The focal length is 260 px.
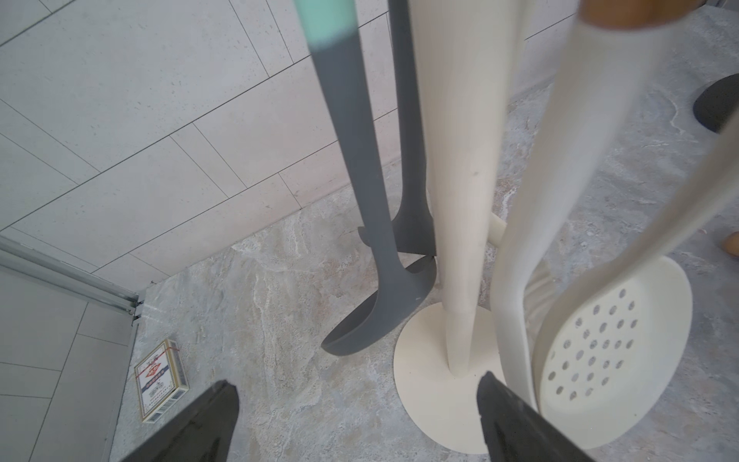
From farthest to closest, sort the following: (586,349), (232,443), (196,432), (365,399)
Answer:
(232,443) → (365,399) → (586,349) → (196,432)

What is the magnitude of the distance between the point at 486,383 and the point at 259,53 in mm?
404

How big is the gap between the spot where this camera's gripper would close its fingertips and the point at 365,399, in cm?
22.2

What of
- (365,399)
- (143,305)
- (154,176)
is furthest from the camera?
(143,305)

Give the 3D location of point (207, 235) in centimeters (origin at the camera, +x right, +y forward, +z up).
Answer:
(-28.5, 48.7, 1.2)

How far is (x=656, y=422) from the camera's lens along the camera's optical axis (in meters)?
0.212

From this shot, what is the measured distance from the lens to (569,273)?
286 millimetres

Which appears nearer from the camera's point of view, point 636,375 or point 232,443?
point 636,375

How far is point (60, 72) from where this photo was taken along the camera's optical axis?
0.293 metres

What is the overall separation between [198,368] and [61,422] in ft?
0.710

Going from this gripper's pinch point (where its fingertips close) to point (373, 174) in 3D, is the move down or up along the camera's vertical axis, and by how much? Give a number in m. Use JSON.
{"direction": "up", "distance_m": 0.071}

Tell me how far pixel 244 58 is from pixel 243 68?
1.2 centimetres

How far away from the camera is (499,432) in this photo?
0.078 meters

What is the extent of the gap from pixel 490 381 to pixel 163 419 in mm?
446

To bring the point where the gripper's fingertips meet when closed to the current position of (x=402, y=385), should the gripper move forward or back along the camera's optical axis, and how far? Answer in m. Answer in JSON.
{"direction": "forward", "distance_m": 0.184}

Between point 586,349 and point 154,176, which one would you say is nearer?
point 586,349

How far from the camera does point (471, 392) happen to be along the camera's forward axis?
25.8 centimetres

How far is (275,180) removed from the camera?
17.87 inches

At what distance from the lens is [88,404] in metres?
0.411

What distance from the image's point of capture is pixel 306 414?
0.298m

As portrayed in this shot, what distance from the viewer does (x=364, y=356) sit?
310 mm

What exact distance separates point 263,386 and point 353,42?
36.6cm

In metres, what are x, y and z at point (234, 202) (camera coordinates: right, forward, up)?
(-0.222, 0.459, 0.065)

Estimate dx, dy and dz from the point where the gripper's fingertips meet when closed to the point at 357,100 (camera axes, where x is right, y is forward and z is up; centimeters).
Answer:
(-0.1, -2.5, 8.6)

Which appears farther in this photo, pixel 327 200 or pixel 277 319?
pixel 327 200

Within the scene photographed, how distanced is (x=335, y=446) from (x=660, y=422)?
28.6 centimetres

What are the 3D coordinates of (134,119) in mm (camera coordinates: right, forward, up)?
(-296, 340, 151)
